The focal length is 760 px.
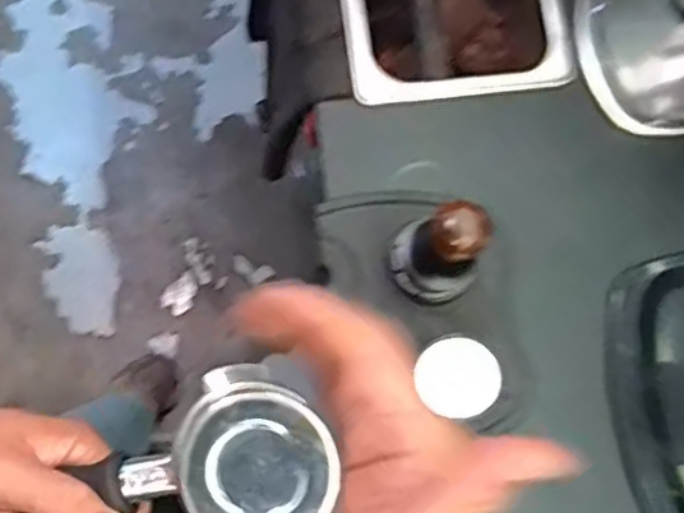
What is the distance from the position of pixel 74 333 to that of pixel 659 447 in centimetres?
117.3

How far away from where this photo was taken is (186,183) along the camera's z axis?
1.628 m

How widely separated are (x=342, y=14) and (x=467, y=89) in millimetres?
121

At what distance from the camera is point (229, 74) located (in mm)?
1692

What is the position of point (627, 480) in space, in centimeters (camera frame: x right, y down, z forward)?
(21.1, 17.1, 60.5)

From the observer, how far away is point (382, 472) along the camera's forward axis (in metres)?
0.296

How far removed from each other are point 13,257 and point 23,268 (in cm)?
3.4

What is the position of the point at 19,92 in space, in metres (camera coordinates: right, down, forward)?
(-0.727, -0.368, 1.666)

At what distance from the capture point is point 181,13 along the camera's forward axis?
5.713 ft

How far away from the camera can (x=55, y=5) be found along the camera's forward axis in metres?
1.737

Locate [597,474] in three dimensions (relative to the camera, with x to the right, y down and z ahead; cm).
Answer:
(19.0, 16.7, 60.4)

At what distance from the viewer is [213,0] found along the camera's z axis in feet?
5.717

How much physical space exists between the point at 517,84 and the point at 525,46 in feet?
0.395

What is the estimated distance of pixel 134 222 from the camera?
62.83 inches

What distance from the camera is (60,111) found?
165.9 centimetres

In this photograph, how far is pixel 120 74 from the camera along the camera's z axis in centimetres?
168.8
